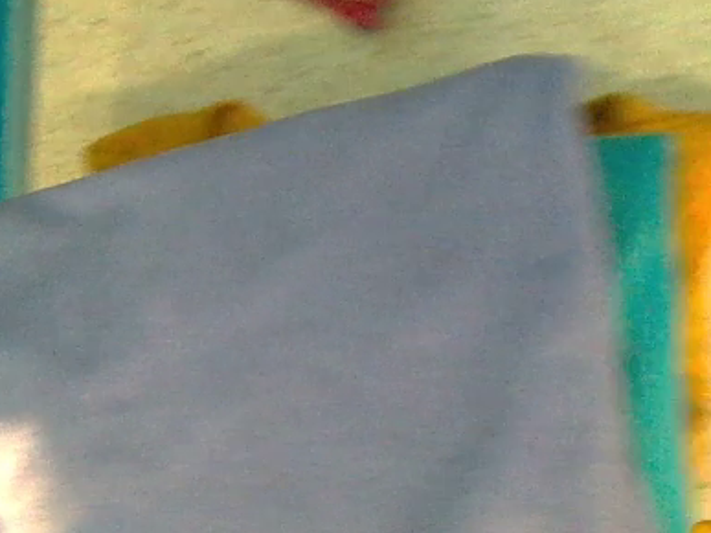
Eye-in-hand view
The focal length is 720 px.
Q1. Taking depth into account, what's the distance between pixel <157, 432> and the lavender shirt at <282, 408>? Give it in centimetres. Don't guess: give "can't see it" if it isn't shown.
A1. ~3.6 centimeters

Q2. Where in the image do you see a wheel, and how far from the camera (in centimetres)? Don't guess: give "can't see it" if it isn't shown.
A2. can't see it

